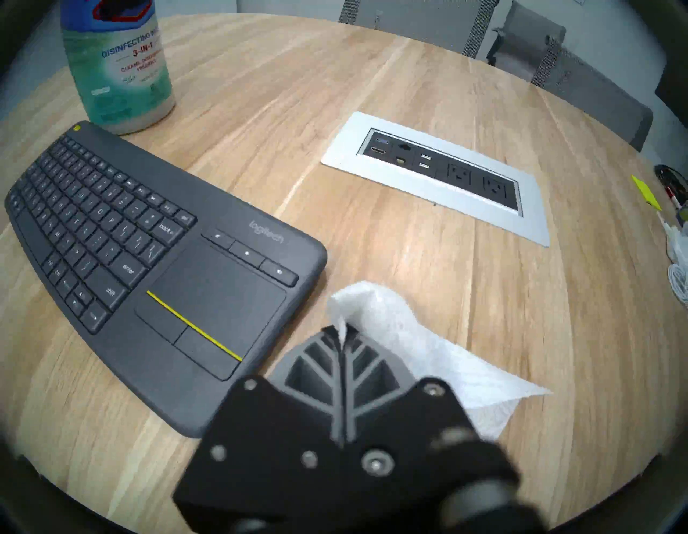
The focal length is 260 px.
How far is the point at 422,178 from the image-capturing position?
0.873 ft

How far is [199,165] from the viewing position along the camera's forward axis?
236mm

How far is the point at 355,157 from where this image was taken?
10.53 inches

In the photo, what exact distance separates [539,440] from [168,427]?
23.2 cm

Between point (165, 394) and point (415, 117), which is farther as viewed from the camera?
point (415, 117)

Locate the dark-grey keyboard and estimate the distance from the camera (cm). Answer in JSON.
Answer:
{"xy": [146, 264], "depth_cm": 15.8}

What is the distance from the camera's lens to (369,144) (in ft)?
0.927

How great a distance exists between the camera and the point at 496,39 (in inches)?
54.93

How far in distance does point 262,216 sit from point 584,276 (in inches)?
12.10

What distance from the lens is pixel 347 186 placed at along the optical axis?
0.243 metres

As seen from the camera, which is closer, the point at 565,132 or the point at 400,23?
the point at 565,132

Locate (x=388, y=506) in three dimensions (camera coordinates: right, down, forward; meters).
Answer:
(0.008, 0.044, 0.039)

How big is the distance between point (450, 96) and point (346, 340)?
1.493ft

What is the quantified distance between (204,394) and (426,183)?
255mm

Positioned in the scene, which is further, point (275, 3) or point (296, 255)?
point (275, 3)

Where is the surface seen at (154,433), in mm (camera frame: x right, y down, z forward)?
(-103, 96, 122)

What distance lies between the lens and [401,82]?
0.397 metres

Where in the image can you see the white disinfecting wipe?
(427, 354)

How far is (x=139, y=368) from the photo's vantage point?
0.128 m
